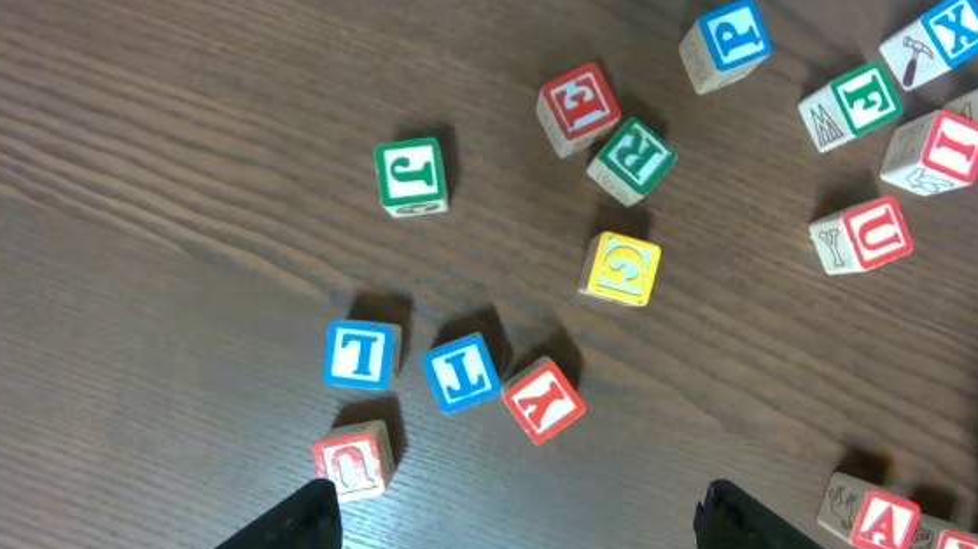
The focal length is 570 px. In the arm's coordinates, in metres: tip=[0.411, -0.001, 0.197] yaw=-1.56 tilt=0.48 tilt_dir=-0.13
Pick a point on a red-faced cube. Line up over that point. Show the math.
Red-faced cube: at (578, 112)
Going straight down, the gripper lands at: (485, 390)
Error right in the image ≈ 0.042 m
Error up in the image ≈ 0.133 m
Image right, in the arm's axes = (cos(yaw), sin(yaw)) = (cos(-1.56), sin(-1.56)) = (0.011, -1.000)
Image up, in the arm's axes = (-sin(yaw), cos(yaw)) = (1.000, 0.011)
Move = error right * image right + error up * image up = 0.042 * (0.011, -1.000) + 0.133 * (1.000, 0.011) = (0.133, -0.041) m
New position = tip + move = (0.411, -0.001) + (0.133, -0.041) = (0.544, -0.042) m
Distance to move = sqrt(0.133^2 + (-0.041)^2) = 0.139 m
Already lined up (within 0.02 m)? 0.139 >= 0.02, so no
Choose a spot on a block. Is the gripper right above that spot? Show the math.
Block: at (726, 42)
Going straight down, the gripper lands at: (485, 390)
Error right in the image ≈ 0.115 m
Error up in the image ≈ 0.168 m
Image right, in the arm's axes = (cos(yaw), sin(yaw)) = (cos(-1.56), sin(-1.56)) = (0.011, -1.000)
Image up, in the arm's axes = (-sin(yaw), cos(yaw)) = (1.000, 0.011)
Move = error right * image right + error up * image up = 0.115 * (0.011, -1.000) + 0.168 * (1.000, 0.011) = (0.169, -0.113) m
New position = tip + move = (0.411, -0.001) + (0.169, -0.113) = (0.580, -0.114) m
Distance to move = sqrt(0.169^2 + (-0.113)^2) = 0.203 m
Lined up (within 0.02 m)? 0.203 >= 0.02, so no
